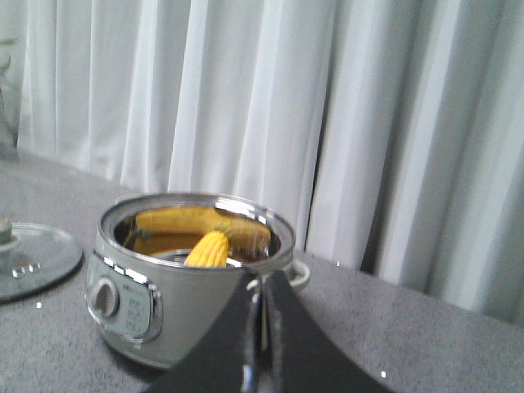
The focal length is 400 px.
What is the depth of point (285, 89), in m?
0.735
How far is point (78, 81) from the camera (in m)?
1.087
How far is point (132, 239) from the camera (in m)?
0.506
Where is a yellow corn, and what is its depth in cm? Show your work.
Location: (210, 251)
Opposite edges: (194, 247), (228, 250)
Size in pixels = √((228 - 194)² + (250 - 247)²) = 34 px
Actual size ≈ 4.4 cm
Depth = focal length × actual size / size in pixels = 400 × 4.4 / 34 = 51.8 cm
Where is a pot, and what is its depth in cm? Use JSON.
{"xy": [153, 304], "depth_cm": 37.9}
